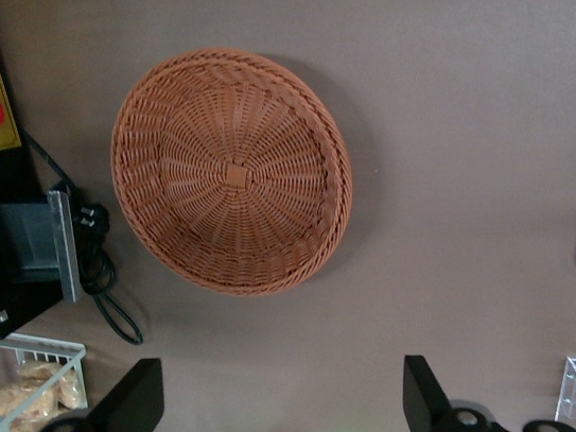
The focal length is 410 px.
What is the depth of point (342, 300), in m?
0.573
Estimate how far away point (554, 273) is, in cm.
51.7
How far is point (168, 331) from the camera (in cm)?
63.5
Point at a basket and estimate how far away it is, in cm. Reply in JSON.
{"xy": [233, 177], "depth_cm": 51.3}
